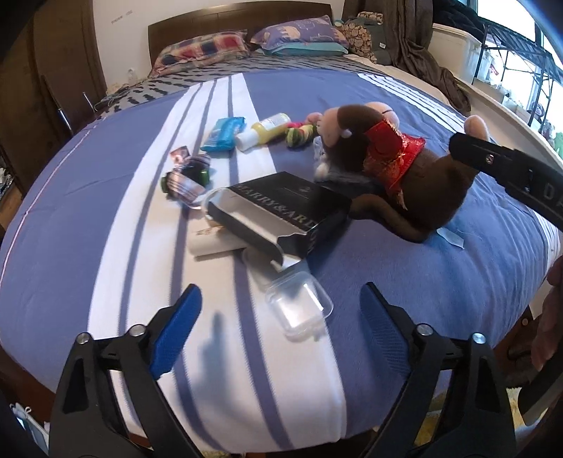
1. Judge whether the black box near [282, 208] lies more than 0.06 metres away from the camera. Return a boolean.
True
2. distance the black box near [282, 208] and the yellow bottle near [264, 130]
0.166 metres.
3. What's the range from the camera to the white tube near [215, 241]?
0.159 metres.
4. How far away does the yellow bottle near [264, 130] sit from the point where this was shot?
0.259 metres.
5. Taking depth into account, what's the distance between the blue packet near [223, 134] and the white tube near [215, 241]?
0.172 metres.
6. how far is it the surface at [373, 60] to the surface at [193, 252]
1.560 metres.
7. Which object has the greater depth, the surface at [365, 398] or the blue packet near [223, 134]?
The blue packet near [223, 134].
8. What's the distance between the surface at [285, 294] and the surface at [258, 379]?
0.061 metres.
